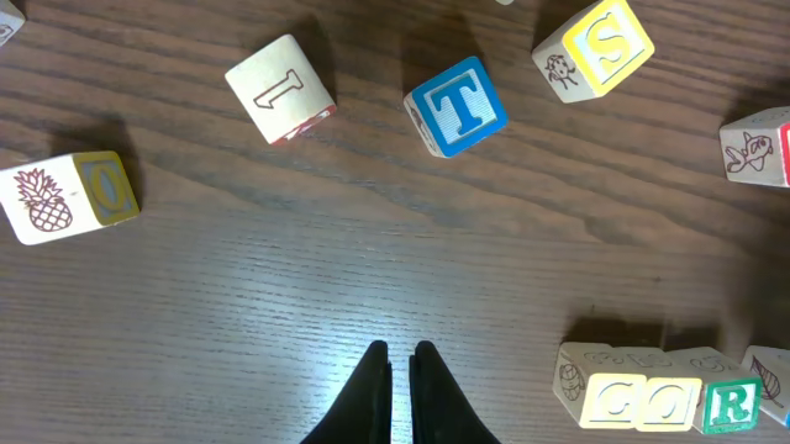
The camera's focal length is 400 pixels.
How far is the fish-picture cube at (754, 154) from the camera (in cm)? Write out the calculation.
Physical size ~ 3.4 cm
Opposite edges: (754, 114), (754, 184)
Apparent size = 184 - 114 = 70 px
Depth = focal length * physical size / apparent size = 400 * 3.4 / 70 = 19.4 cm
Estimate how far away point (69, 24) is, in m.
0.17
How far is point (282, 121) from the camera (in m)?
0.15
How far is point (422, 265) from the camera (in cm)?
20.1
